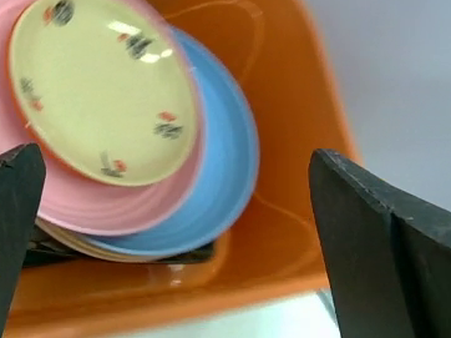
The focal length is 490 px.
(1) Along the gripper's pointing direction, would the beige plate seen at column 99, row 76 lie beyond a 10 cm advance? Reply YES or NO.
Solution: YES
(2) Along the gripper's pointing direction, would the blue plate seen at column 218, row 198 lie beyond a 4 cm advance? Reply YES or NO.
Solution: YES
(3) The blue plate seen at column 218, row 198, left of the hand or right of it?
Solution: The answer is right.
